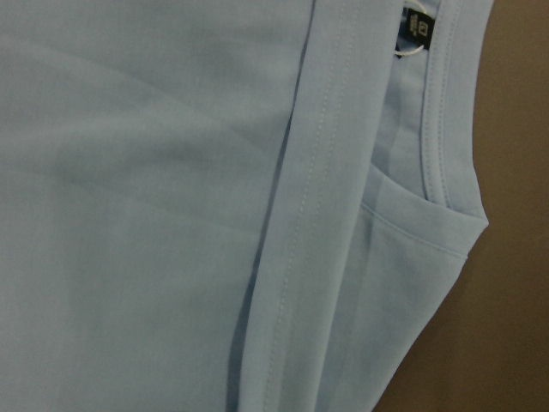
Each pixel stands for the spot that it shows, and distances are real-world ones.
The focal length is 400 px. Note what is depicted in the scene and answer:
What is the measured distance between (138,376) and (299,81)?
0.142 m

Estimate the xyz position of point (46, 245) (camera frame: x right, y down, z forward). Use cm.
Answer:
(-9.4, 1.7, 16.3)

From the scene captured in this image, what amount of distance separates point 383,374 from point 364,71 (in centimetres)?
13.2

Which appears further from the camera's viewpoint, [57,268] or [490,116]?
[490,116]

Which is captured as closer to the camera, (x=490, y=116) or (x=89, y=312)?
(x=89, y=312)

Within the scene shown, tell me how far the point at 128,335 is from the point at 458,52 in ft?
0.630

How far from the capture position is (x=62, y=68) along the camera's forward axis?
0.169m

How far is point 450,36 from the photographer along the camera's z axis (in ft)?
0.603

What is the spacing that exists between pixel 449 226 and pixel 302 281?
0.070m

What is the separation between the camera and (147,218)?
167mm

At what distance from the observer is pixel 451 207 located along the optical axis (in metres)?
0.178

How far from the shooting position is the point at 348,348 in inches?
6.66

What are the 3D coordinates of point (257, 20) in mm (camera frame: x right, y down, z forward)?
(-8, -82, 177)

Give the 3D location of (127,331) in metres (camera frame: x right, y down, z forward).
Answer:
(-0.061, 0.052, 0.163)

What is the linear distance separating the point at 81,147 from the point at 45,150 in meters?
0.015

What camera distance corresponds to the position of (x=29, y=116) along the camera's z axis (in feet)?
0.545

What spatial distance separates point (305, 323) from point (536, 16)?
18.1 cm

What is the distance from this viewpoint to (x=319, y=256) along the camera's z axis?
6.73 inches

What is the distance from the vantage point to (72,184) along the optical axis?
16.5 centimetres

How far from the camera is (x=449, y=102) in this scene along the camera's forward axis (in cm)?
18.2
